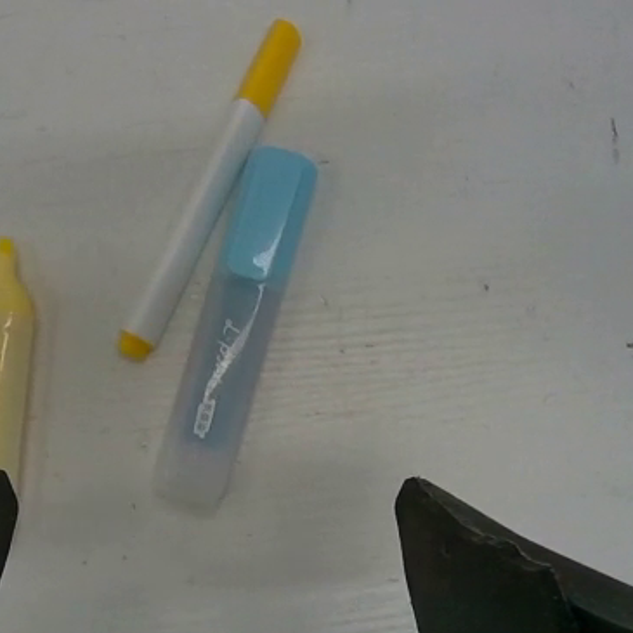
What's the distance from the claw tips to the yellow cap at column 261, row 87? Around 15 centimeters.
